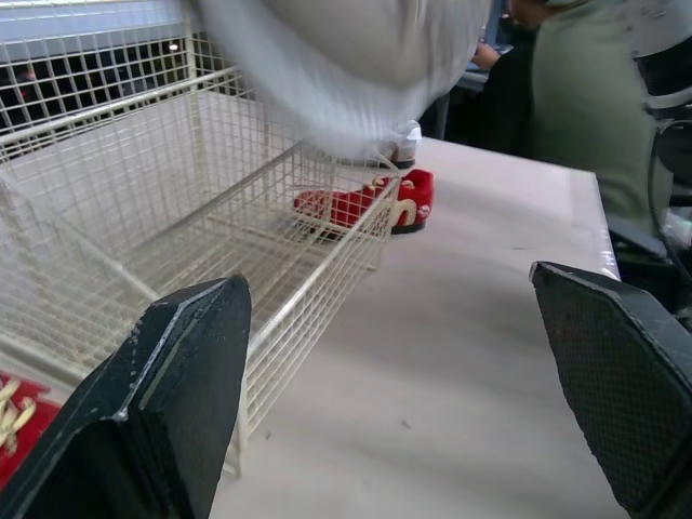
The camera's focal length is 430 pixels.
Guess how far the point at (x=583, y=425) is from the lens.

The depth is 8 cm.

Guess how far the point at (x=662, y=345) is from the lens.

The depth is 6 cm.

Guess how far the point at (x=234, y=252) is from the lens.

The depth is 42 cm.

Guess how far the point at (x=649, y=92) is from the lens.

The depth is 34 cm.

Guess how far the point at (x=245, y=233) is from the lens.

The depth is 46 cm.

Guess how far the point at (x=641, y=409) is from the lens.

The depth is 6 cm.

